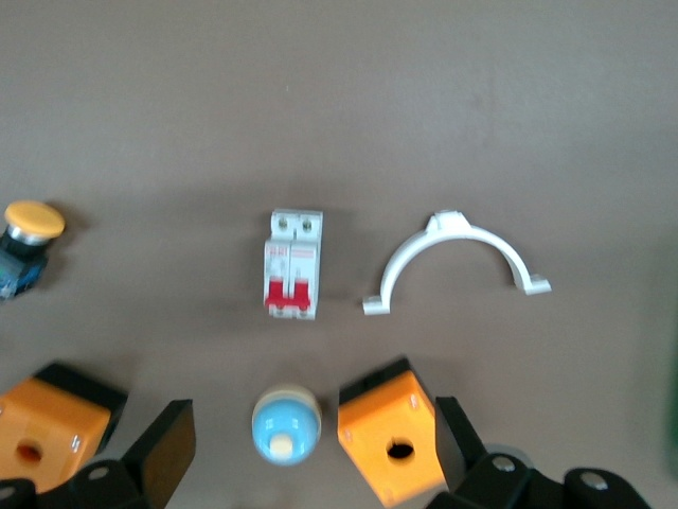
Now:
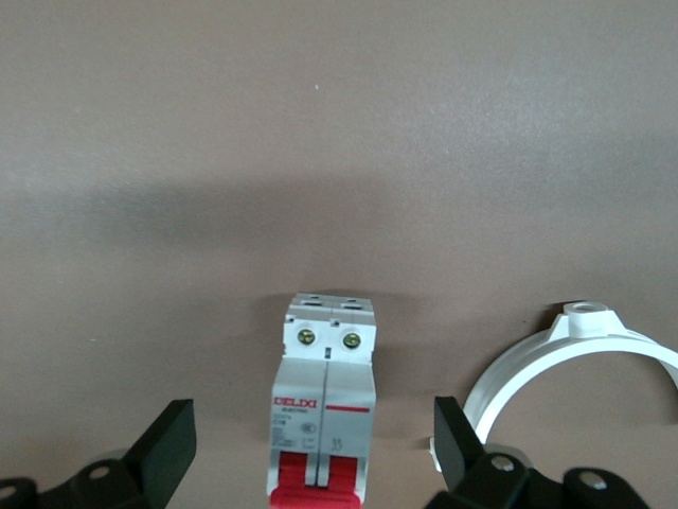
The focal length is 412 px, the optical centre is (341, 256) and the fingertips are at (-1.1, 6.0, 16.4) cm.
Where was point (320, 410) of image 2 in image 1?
[289, 253]
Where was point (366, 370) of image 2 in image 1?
[314, 239]
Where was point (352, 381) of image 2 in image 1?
[306, 243]
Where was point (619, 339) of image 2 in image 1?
[468, 231]
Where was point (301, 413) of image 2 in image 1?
[279, 255]
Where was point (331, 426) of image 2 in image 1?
[294, 262]
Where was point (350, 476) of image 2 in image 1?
[305, 290]
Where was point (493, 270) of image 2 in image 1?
[394, 193]
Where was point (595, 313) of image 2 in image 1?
[451, 214]
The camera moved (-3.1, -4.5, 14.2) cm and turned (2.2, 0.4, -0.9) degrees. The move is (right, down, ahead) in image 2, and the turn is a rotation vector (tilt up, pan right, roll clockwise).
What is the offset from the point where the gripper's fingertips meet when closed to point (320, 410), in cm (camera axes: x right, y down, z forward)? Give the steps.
In image 1: (289, 253)
Lens distortion: small
Without the rotation = (289, 253) rotated by (-2.2, -0.4, 0.9) degrees = (286, 268)
Disparity in y = 268 - 410 = -142 px
Pixels from centre = 268 - 256 = 12 px
Depth = (focal length * move down - pixels from centre * move ahead) / disparity = (412 * (-4.5) - 12 * 14.2) / (-142) = (-1854 - 170.4) / (-142) = -2024.4 / (-142) = 14.3 cm
Right of the camera = (x - centre x) * depth / focal length = (320 - 341) * 14.3 / 412 = -0.7 cm
Down from the camera = (y - centre y) * depth / focal length = (410 - 256) * 14.3 / 412 = 5.3 cm
Offset = (right, down, depth) - fingertips = (-0.7, 5.3, 14.3) - (-1.1, 6.0, 16.4) = (0.4, -0.7, -2.1) cm
Would closing now pinch that exact spot? yes
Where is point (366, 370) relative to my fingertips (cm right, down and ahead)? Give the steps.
In image 1: (314, 239)
Lens distortion: small
Without the rotation = (314, 239) rotated by (-2.2, -0.4, 0.9) degrees = (311, 254)
Disparity in y = 254 - 370 = -116 px
Pixels from centre = 254 - 256 = -2 px
Depth = (focal length * move down - pixels from centre * move ahead) / disparity = (412 * (-4.5) - (-2) * 14.2) / (-116) = (-1854 - (-28.4)) / (-116) = -1825.6 / (-116) = 15.7 cm
Right of the camera = (x - centre x) * depth / focal length = (366 - 341) * 15.7 / 412 = 1.0 cm
Down from the camera = (y - centre y) * depth / focal length = (370 - 256) * 15.7 / 412 = 4.3 cm
Offset = (right, down, depth) - fingertips = (1.0, 4.3, 15.7) - (-1.1, 6.0, 16.4) = (2.1, -1.7, -0.7) cm
Would closing now pinch that exact spot? maybe
